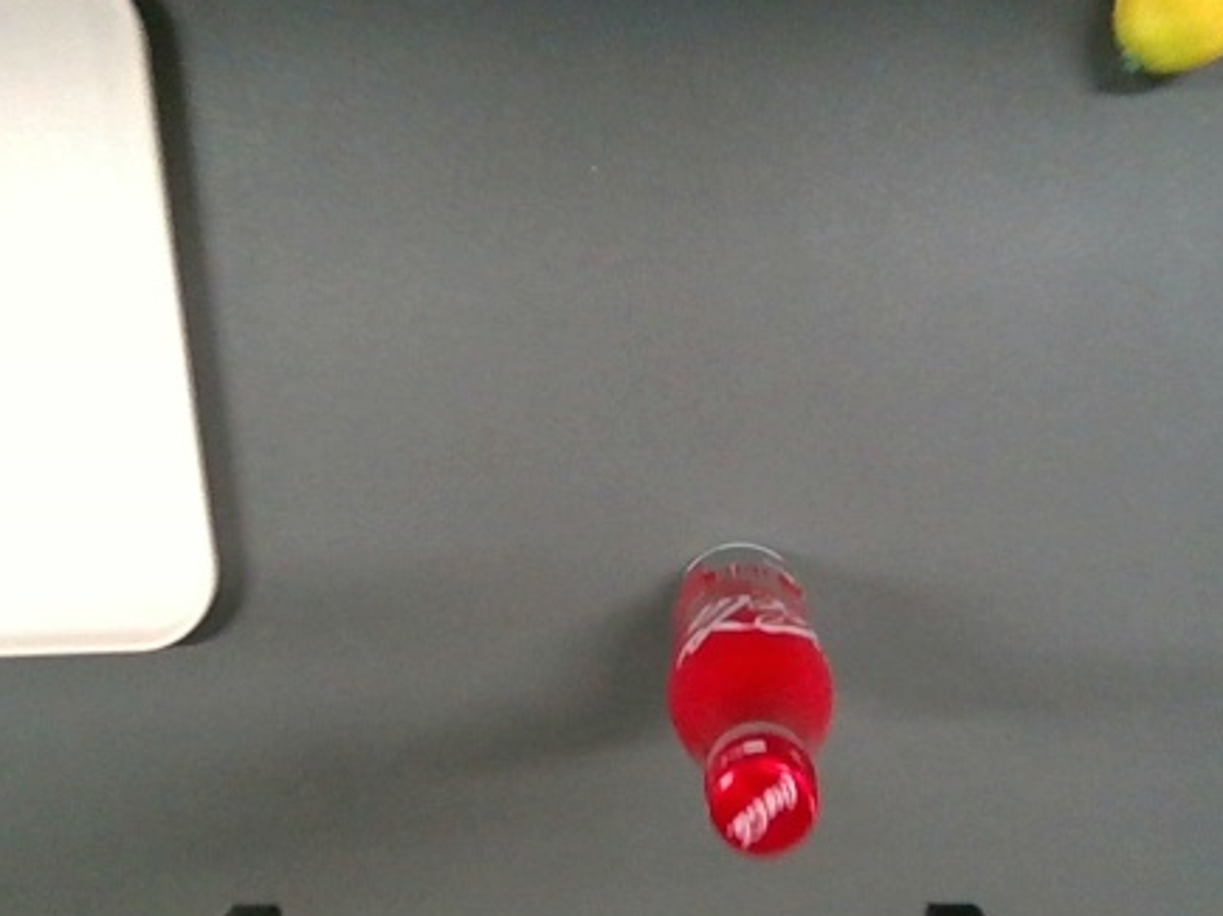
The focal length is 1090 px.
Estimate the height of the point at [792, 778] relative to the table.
Around 17.3 centimetres.
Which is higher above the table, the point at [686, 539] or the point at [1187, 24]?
The point at [1187, 24].
